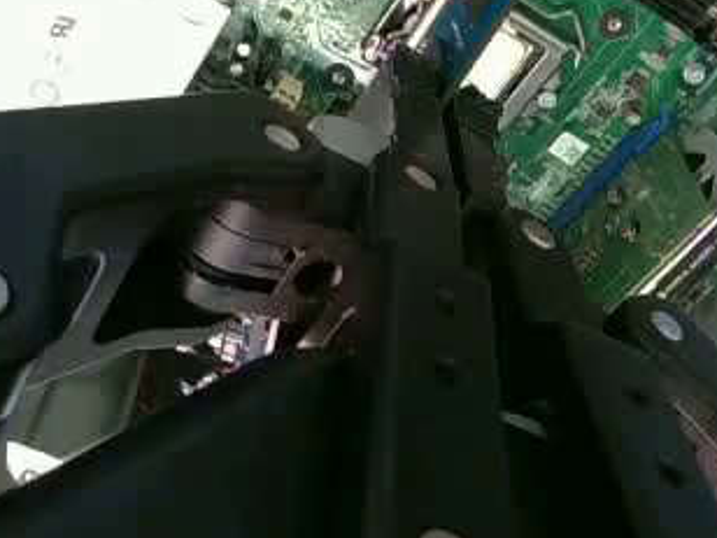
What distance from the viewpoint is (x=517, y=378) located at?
10.6 centimetres

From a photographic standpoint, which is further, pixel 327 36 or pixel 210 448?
pixel 327 36

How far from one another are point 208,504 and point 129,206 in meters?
0.035

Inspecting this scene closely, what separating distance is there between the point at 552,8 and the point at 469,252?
0.767 feet

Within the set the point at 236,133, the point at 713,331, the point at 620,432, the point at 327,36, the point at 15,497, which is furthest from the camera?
the point at 713,331

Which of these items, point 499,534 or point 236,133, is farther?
point 236,133

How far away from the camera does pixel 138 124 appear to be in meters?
0.102

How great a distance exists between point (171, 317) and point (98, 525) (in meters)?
0.053

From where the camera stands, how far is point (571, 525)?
0.086m

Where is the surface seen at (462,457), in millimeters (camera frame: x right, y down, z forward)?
(8, 15, 76)

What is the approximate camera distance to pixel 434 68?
16.3 centimetres

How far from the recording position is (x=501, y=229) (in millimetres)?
129

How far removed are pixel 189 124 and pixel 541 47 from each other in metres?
0.256

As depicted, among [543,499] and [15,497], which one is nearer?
[15,497]

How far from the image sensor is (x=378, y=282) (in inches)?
3.82

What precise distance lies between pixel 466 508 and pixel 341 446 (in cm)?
1.4

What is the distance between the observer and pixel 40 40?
0.196 m

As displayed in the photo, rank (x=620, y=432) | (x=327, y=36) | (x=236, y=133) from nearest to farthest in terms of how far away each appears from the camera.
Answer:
(x=620, y=432) < (x=236, y=133) < (x=327, y=36)

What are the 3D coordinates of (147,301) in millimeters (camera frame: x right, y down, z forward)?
(-26, 4, 114)

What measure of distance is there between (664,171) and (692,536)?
0.276 metres

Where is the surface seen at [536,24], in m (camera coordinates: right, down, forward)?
(0.066, -0.090, 0.335)

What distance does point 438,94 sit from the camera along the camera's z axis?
0.157 metres

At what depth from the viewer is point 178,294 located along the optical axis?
115mm
